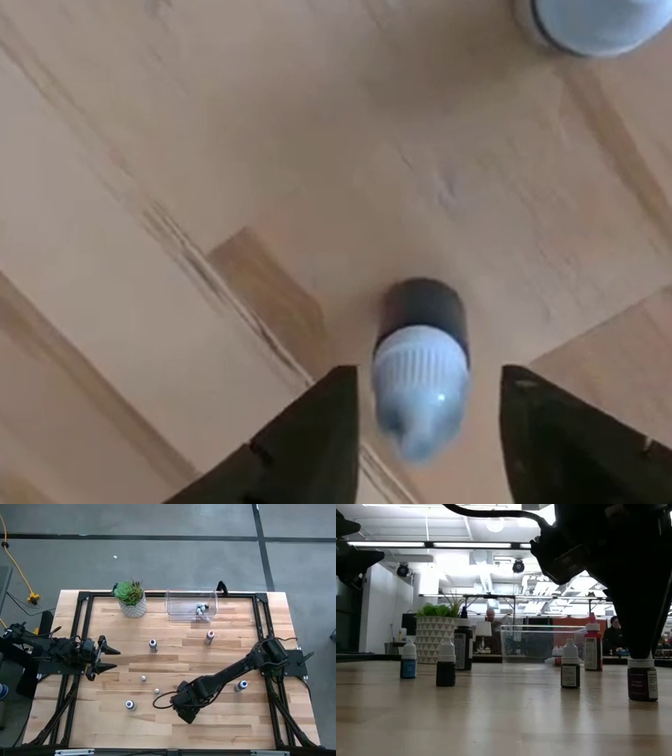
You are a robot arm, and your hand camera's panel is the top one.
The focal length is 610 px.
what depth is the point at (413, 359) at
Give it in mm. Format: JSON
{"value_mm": 104}
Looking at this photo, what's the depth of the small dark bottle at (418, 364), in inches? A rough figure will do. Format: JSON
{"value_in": 4}
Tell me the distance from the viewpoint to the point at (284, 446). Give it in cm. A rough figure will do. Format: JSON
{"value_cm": 7}
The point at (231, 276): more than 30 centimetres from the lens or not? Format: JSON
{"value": false}
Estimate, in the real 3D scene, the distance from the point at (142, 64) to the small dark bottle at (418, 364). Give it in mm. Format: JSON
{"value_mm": 81}
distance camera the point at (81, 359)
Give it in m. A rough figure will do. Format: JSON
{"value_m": 0.15}
